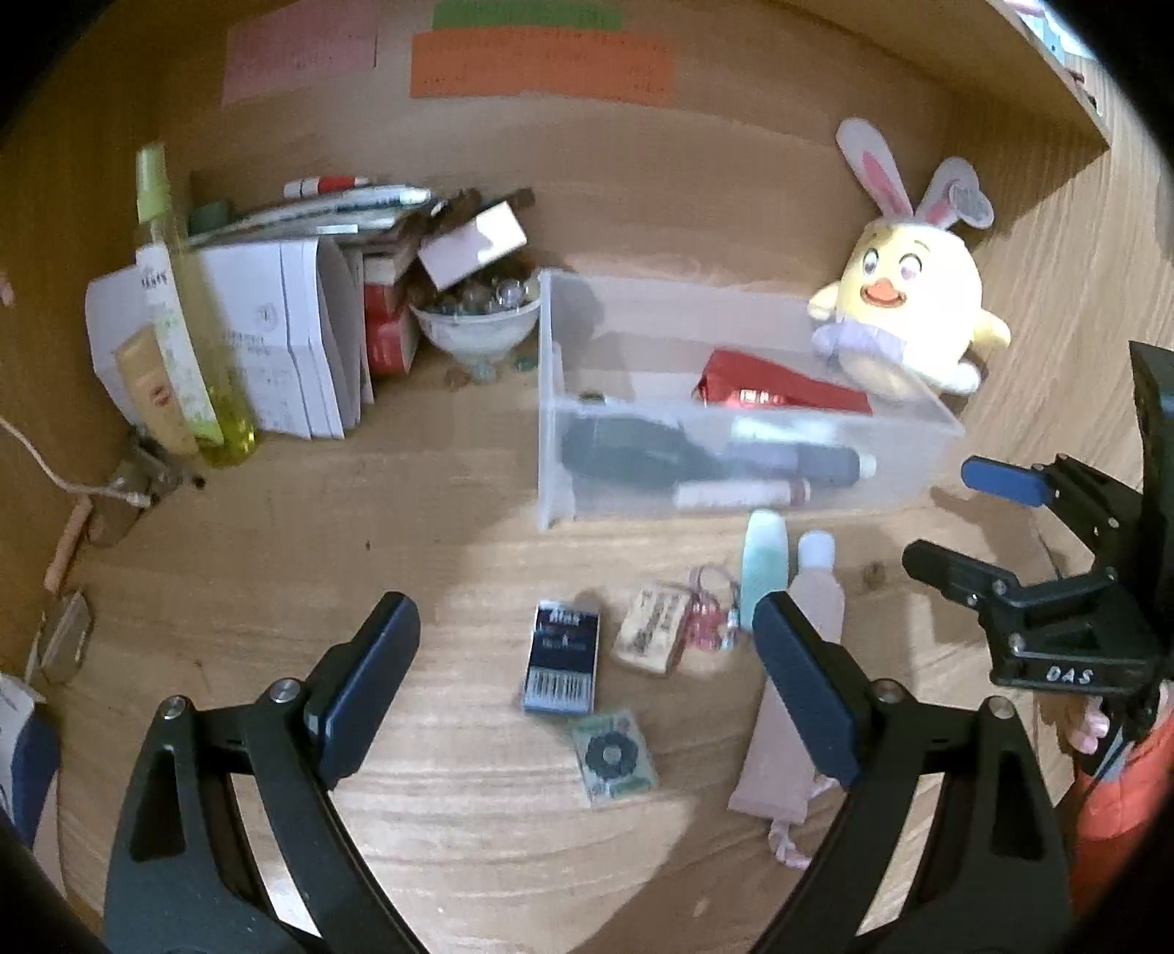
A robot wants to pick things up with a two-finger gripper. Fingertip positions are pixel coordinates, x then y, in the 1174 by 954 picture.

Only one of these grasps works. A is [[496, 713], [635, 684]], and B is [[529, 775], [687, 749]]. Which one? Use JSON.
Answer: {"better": "B", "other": "blocked"}

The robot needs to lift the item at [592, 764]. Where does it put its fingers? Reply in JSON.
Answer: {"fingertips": [[467, 707], [686, 710]]}

